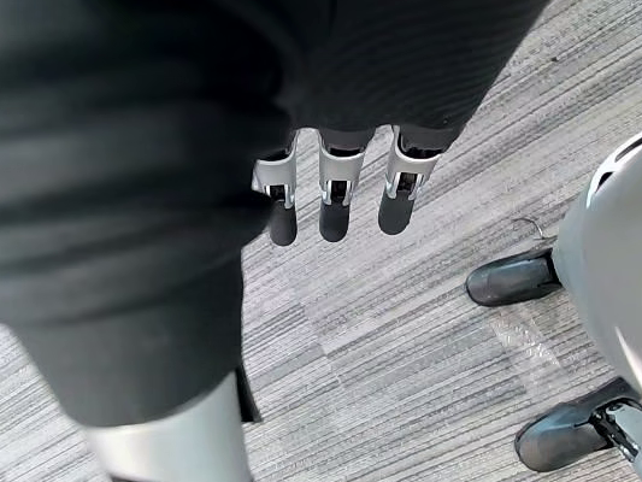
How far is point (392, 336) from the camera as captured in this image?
584mm

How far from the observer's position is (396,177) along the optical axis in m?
0.152

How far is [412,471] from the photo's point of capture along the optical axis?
1.796ft

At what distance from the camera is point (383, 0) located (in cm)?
6.2

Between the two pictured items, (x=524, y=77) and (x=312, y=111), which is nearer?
(x=312, y=111)

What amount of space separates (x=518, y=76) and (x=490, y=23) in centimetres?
63.0

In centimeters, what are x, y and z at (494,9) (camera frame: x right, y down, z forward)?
(3.1, -4.1, 6.8)

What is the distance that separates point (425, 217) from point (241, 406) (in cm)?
56.2

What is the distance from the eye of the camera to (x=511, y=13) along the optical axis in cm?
7.1

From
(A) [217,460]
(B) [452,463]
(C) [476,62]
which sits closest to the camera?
(A) [217,460]

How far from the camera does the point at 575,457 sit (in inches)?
19.38

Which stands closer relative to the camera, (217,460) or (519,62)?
(217,460)

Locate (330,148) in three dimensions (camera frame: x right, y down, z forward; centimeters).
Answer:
(0.4, -3.5, 14.2)

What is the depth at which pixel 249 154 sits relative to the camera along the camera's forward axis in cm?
6.0

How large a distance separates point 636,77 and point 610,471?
563 mm

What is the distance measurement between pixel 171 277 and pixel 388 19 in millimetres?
57

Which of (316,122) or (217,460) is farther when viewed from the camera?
(316,122)

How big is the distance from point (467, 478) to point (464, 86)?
2.024 ft

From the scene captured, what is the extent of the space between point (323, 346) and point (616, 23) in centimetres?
66.6

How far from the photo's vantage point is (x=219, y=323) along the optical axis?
61mm

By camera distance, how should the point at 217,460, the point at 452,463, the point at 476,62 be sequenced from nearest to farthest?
the point at 217,460, the point at 476,62, the point at 452,463

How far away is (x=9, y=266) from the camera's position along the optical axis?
4.7cm

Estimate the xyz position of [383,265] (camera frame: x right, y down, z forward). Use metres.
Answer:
(0.103, 0.042, 0.602)
